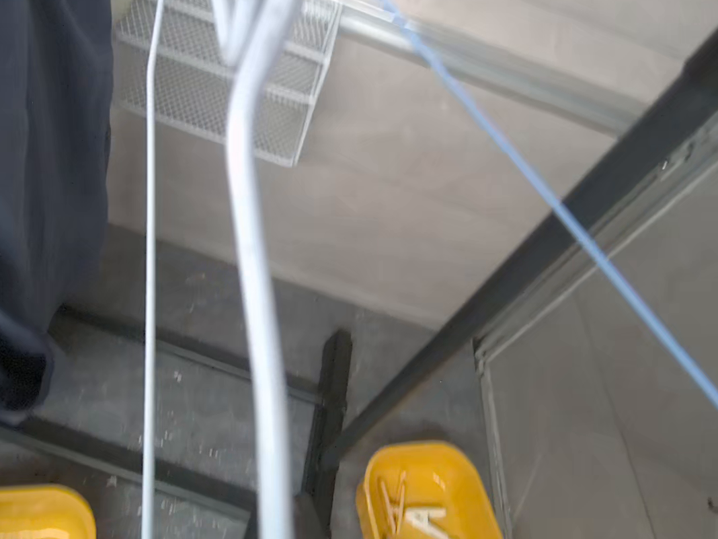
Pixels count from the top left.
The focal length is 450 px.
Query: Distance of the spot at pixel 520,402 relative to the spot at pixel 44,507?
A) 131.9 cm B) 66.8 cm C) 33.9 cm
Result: B)
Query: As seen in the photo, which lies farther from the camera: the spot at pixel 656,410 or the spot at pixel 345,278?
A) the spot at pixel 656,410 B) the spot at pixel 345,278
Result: B)
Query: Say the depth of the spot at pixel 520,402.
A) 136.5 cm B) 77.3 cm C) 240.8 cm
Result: B)
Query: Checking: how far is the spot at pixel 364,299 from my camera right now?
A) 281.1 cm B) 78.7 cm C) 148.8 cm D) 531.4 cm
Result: B)
